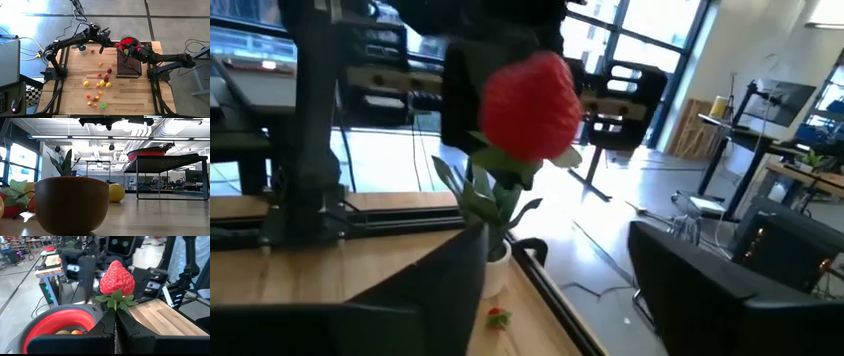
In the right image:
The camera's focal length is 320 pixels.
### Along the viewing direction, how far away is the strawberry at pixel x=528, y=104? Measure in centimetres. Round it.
Approximately 9 cm

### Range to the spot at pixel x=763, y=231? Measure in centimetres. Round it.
Approximately 243 cm

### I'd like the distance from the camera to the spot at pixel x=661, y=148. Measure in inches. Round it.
Approximately 210 in

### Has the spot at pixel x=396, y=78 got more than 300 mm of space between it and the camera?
No

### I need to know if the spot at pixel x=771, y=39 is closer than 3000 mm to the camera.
No

